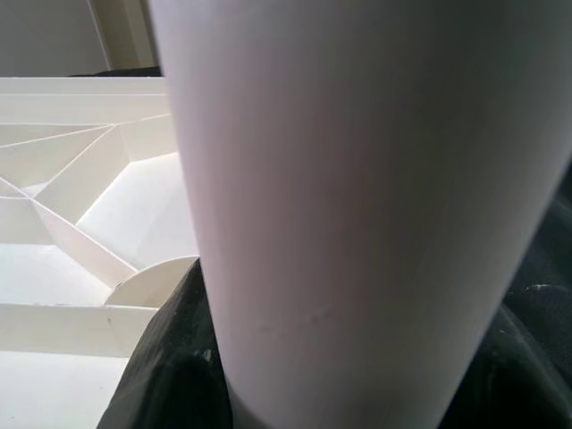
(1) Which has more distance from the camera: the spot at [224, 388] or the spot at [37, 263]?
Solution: the spot at [37, 263]
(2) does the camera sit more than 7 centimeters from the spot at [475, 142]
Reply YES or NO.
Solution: NO
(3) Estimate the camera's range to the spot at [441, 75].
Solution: roughly 4.1 centimeters
